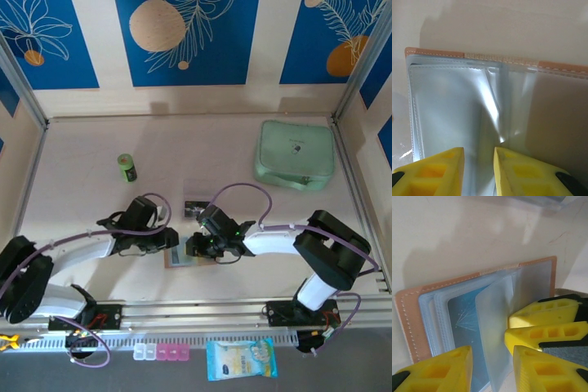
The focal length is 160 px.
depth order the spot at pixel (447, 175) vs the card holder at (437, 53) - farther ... The card holder at (437, 53).
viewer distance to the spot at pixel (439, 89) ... 10.3 cm.
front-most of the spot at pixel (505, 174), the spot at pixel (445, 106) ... The spot at pixel (505, 174).
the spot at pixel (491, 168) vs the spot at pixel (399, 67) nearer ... The spot at pixel (491, 168).
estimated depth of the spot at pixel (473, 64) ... 8.6 cm.
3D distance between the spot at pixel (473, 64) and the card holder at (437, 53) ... 3.6 cm.
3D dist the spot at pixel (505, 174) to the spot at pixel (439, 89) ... 6.6 cm.
